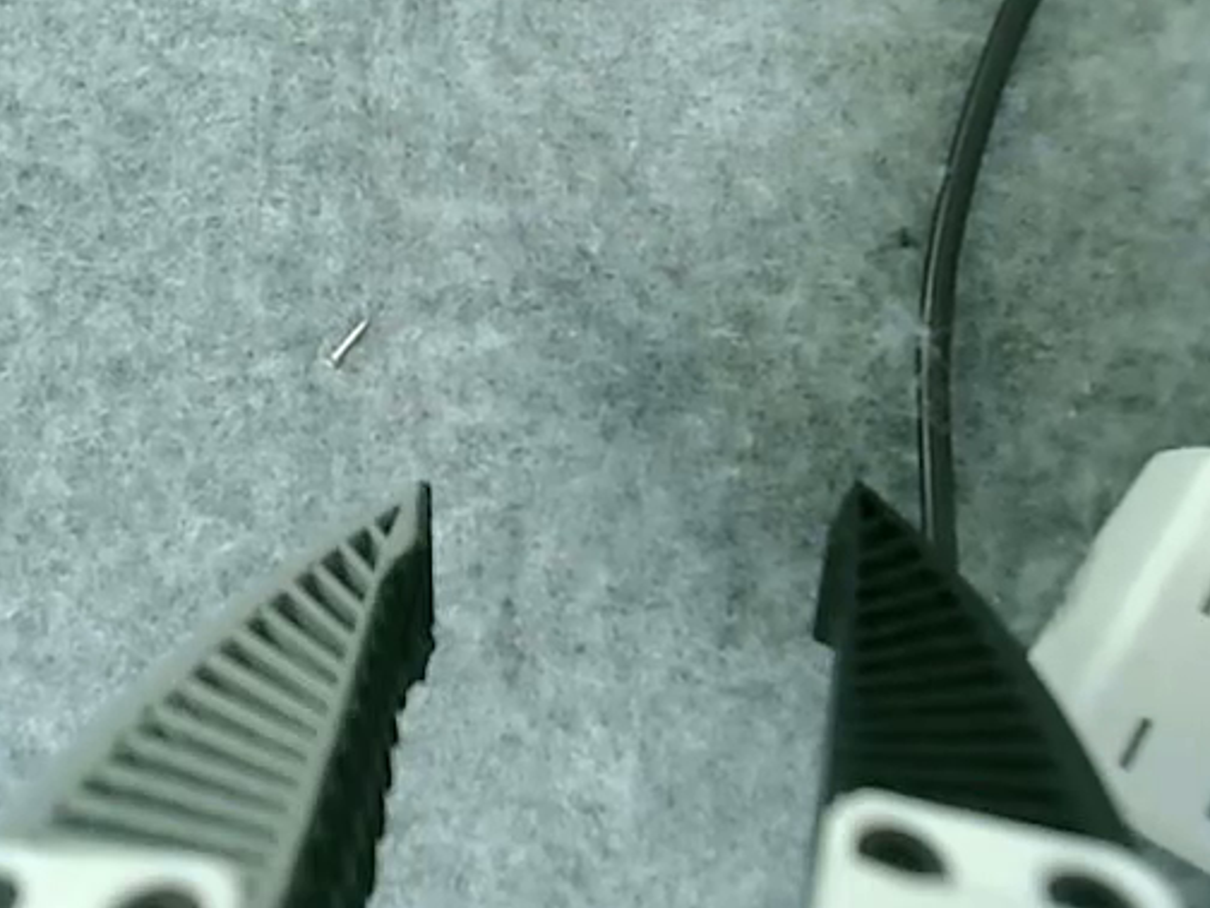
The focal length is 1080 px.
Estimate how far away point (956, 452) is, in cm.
15.8
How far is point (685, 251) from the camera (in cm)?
16.6
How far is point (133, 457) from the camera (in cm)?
17.7
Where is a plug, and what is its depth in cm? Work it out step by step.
Position in the image: (1175, 654)
Edges: (1172, 452), (1172, 851)
Size in the image = 851 - 452 = 399 px
Physical size: about 5.0 cm
Distance = focal length * physical size / size in the image = 1080 * 5.0 / 399 = 13.5 cm
